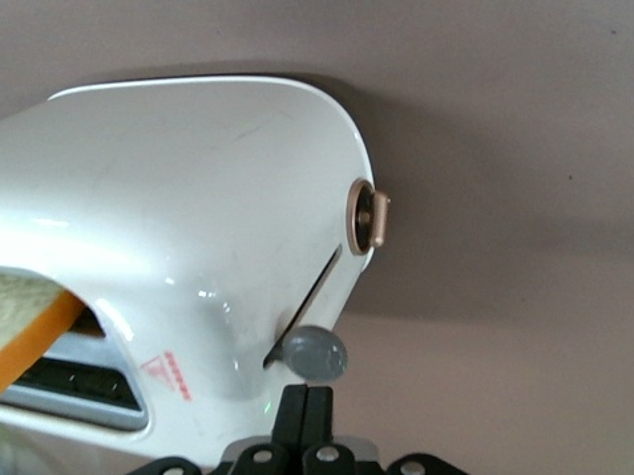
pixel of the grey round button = (314, 353)
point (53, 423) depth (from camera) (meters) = 0.245
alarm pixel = not in this picture
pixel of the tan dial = (366, 216)
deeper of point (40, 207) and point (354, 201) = point (354, 201)
